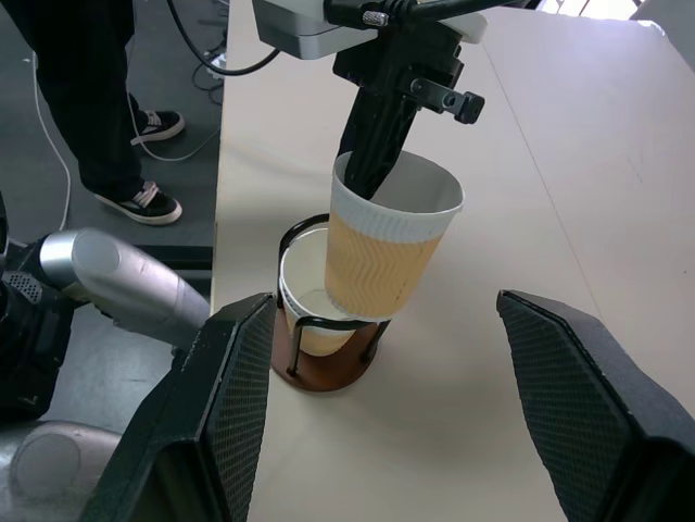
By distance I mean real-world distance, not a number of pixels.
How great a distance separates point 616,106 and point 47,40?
1081 mm

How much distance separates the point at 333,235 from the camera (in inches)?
9.42

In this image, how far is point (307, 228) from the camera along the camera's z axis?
1.002 ft

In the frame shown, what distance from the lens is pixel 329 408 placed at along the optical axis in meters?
0.347

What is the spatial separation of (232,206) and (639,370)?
1.345 feet

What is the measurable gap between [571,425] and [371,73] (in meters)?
0.178

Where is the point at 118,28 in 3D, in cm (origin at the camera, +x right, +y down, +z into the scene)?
(-52.4, -54.7, 99.9)

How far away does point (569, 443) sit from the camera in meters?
0.072

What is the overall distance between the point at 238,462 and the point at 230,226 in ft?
1.222

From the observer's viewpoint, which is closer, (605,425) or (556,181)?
(605,425)

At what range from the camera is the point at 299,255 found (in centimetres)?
30.8

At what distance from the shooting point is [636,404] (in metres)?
0.061

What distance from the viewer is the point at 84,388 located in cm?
104.2

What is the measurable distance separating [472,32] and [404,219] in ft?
0.308

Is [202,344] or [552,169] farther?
[552,169]

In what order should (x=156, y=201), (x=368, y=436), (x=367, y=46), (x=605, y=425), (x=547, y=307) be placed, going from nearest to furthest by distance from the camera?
(x=605, y=425), (x=547, y=307), (x=367, y=46), (x=368, y=436), (x=156, y=201)

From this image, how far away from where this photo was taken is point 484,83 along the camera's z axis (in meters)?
0.607

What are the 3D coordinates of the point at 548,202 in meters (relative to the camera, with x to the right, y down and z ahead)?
(0.245, -0.069, 0.504)

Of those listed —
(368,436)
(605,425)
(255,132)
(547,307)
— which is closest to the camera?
(605,425)

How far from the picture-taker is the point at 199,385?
0.065 metres

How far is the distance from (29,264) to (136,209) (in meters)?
0.889

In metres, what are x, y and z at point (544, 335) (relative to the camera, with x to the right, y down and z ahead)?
(0.039, 0.014, 0.082)

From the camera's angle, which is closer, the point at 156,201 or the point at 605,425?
the point at 605,425
